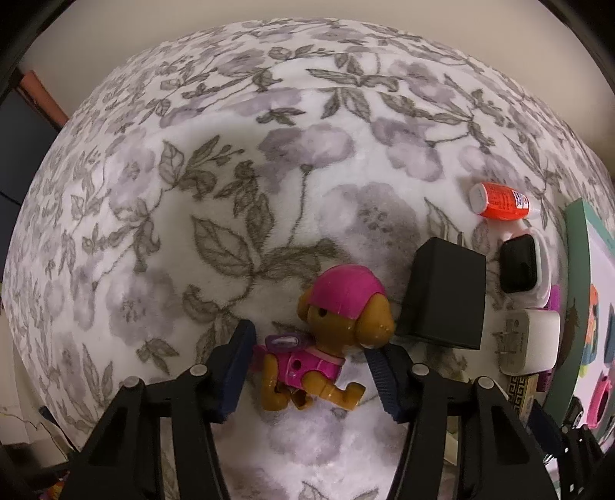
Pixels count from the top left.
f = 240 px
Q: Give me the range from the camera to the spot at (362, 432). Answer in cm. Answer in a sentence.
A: Looking through the camera, the spot at (362, 432) is about 10.6 centimetres away.
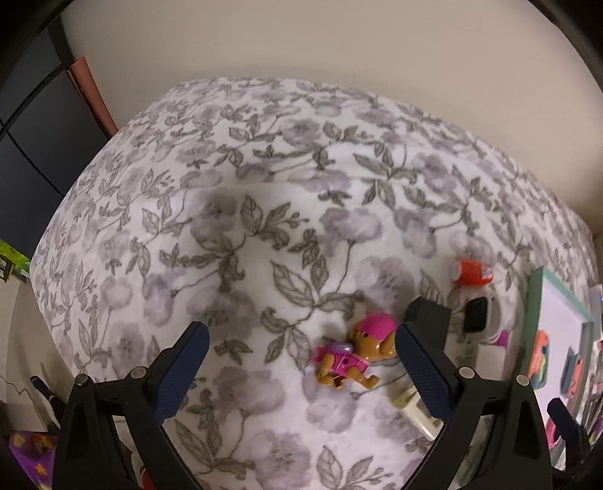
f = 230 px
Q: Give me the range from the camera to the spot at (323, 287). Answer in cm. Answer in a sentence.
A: Looking through the camera, the spot at (323, 287) is about 21.7 centimetres away.
